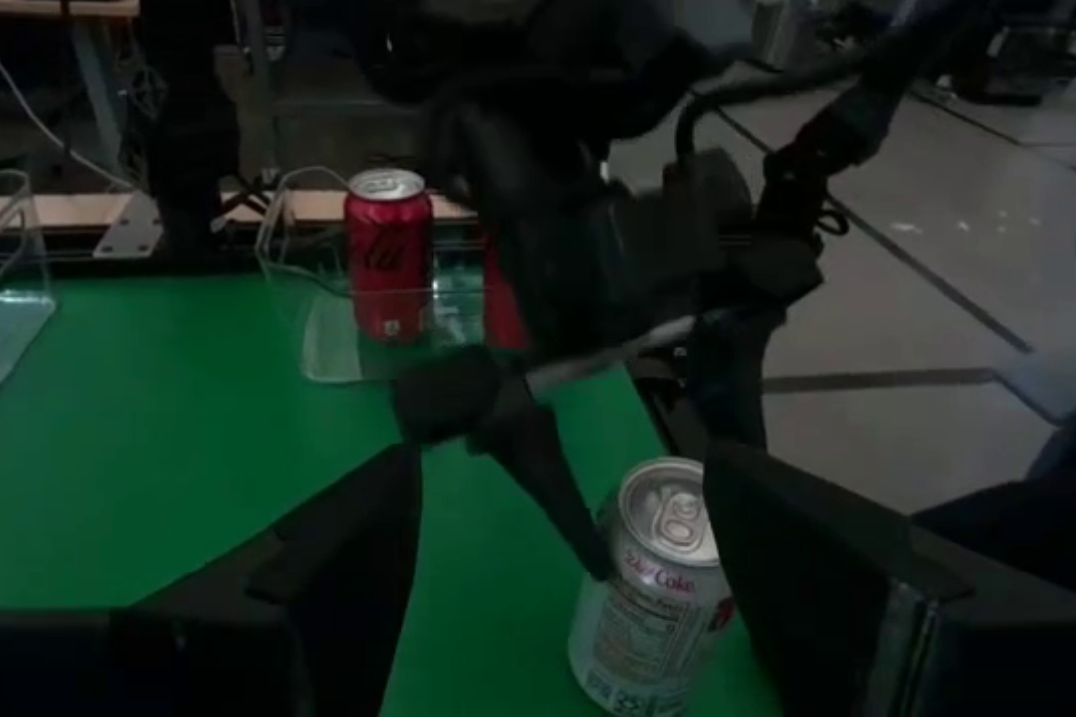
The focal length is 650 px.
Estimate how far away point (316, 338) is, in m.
0.533
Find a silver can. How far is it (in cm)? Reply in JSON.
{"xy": [651, 617], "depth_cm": 25.5}
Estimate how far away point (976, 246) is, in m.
2.652
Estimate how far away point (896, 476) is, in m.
1.586
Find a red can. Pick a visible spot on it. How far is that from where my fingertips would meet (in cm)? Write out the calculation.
Where the fingertips would meet: at (558, 476), depth: about 11.0 cm
Red can: at (388, 201), depth: about 45.9 cm
Forward = object depth - fingertip depth = 45.9 - 11.0 = 34.9 cm
Right of the fingertips: about -8.8 cm
Down from the fingertips: about -13.3 cm
Straight-line distance = sqrt(forward^2 + right^2 + down^2) = sqrt(34.9^2 + (-8.8)^2 + (-13.3)^2) = 38.4 cm
